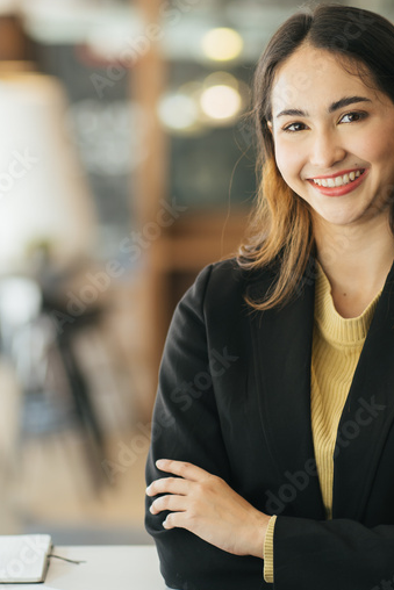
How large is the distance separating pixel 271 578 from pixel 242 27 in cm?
752

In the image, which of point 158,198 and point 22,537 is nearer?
point 22,537

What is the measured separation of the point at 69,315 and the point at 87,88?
4781 mm

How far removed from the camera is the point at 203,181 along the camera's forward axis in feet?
28.3

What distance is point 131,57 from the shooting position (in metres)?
9.38

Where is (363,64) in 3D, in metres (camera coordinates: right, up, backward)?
(0.27, 0.38, -1.97)

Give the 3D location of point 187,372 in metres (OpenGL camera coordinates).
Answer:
(-0.02, -0.13, -2.00)

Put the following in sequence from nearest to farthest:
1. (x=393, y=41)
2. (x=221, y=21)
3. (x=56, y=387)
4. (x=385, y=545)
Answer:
(x=385, y=545), (x=393, y=41), (x=56, y=387), (x=221, y=21)

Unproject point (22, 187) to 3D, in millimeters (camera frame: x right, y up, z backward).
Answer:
(-1362, 841, -9370)

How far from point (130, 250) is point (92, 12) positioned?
7.15 ft

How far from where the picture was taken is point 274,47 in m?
2.07

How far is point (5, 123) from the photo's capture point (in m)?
9.11

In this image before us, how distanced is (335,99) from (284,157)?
0.14 m

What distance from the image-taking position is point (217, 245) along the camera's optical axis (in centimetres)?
829

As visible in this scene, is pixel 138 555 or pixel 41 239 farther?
pixel 41 239

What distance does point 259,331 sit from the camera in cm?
203

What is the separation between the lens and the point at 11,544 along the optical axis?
2.04 m

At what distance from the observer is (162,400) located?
1.99 metres

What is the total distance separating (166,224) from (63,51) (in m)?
3.18

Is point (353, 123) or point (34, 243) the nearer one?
point (353, 123)

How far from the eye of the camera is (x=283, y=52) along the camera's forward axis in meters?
2.05

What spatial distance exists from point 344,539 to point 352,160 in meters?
0.63

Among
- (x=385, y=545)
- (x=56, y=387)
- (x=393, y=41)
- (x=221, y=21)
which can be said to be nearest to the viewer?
(x=385, y=545)
